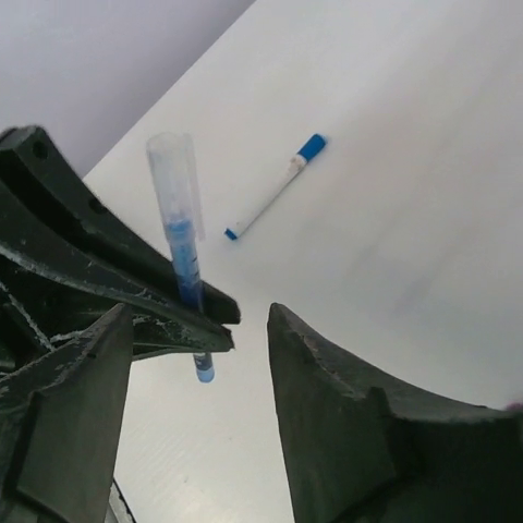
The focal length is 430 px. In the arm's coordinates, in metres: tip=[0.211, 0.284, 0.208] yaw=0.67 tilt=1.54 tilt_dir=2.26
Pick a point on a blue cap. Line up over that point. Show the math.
Blue cap: pixel (314, 146)
Where the gripper would land: (352, 436)
Offset right in the image ~ 0.023 m, after correcting for the viewing angle (in raw pixels, the point is left of the landing spot)
Offset up in the image ~ 0.285 m
Image right, in the arm's axes = (cos(yaw), sin(yaw)) = (cos(0.67), sin(0.67)) = (0.784, 0.621)
Image up, in the arm's axes = (-sin(yaw), cos(yaw)) = (-0.621, 0.784)
Move = offset right * image right + offset up * image up = 0.023 * (0.784, 0.621) + 0.285 * (-0.621, 0.784) = (-0.159, 0.238) m
Goal = tip + move = (0.211, 0.284) + (-0.159, 0.238) = (0.052, 0.522) m
Length of the move = sqrt((-0.159)**2 + 0.238**2) = 0.286 m
Already lined up (within 0.02 m)? 0.286 >= 0.02, so no
